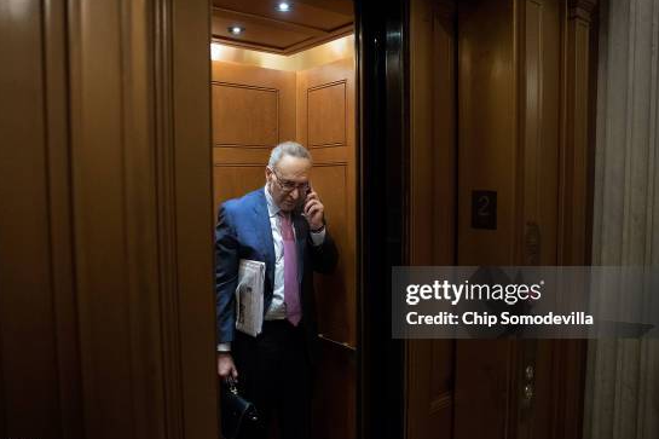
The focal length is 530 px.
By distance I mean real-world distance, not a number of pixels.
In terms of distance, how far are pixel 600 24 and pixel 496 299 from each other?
0.97 meters

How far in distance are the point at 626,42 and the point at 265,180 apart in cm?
147

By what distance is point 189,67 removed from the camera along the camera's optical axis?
0.89 metres

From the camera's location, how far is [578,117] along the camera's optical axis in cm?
169

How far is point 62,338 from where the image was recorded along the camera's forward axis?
2.63 ft

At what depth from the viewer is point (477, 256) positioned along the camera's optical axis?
1.54 m

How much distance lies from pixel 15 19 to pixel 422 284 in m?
1.15

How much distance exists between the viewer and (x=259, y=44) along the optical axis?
7.65ft

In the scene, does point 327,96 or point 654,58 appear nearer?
point 654,58

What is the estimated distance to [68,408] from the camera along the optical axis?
0.81m

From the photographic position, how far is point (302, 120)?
7.71 ft

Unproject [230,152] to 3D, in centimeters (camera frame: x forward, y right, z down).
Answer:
(224, -42, -28)

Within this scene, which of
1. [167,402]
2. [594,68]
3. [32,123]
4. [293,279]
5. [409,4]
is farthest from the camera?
[293,279]

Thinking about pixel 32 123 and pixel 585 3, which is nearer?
pixel 32 123

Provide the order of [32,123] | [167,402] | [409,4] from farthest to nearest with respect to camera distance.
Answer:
[409,4] > [167,402] > [32,123]

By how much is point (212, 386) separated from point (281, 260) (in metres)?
1.13

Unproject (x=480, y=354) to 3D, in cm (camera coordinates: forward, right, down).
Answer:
(155, 44, 40)

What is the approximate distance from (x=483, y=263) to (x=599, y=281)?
1.66 feet

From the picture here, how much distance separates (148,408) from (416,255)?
2.78 feet

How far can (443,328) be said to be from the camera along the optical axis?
62.0 inches

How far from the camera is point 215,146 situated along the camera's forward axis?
7.24ft

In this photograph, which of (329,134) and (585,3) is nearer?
(585,3)

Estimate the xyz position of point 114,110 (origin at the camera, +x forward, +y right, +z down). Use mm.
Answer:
(822, -336, -170)
